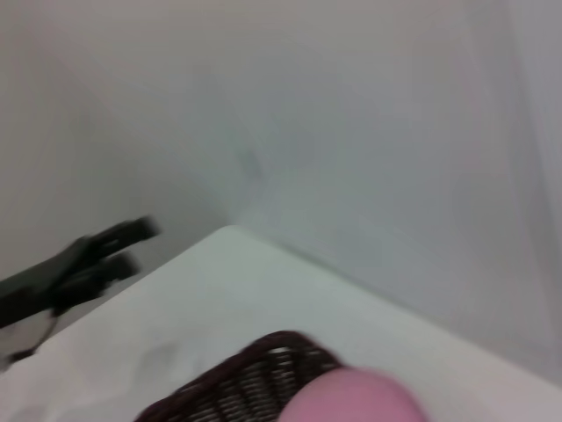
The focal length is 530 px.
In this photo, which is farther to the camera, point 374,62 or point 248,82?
point 248,82

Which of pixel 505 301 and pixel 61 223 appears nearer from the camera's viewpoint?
pixel 505 301

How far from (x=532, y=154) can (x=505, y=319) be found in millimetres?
191

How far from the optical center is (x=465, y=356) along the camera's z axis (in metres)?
0.548

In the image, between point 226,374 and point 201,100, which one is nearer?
point 226,374

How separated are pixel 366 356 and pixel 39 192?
28.36 inches

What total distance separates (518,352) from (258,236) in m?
0.473

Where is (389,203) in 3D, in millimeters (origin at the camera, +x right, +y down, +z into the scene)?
(105, -9, 545)

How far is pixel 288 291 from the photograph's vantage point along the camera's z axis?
0.738 metres

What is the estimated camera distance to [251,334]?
687 millimetres

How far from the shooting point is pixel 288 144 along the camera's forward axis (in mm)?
644

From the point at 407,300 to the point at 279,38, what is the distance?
1.071 feet

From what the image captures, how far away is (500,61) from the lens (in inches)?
14.08

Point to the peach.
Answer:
[351, 397]

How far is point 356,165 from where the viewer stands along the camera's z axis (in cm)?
55.4

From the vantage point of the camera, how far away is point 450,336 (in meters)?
0.579

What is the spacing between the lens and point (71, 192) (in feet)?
3.437

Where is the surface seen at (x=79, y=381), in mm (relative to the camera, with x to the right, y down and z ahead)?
(-278, 227, 719)
